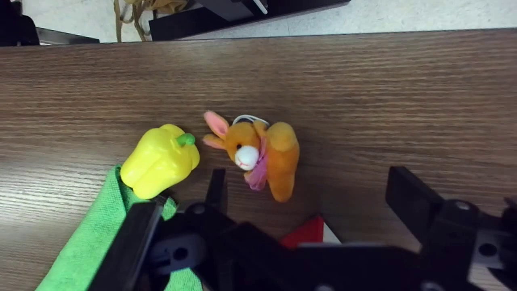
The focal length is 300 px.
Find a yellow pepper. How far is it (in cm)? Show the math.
Location: (157, 161)
Edges: (132, 189), (187, 133)
Apparent size = √((187 − 132)² + (189 − 133)²) = 78 px
True size ≈ 6.5 cm
Distance = focal length × true size ÷ apparent size = 300 × 6.5 ÷ 78 = 25.0 cm
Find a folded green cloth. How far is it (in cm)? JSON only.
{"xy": [81, 251], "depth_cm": 30.1}
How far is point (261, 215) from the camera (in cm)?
25.7
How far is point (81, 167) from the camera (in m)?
0.29
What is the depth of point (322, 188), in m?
0.24
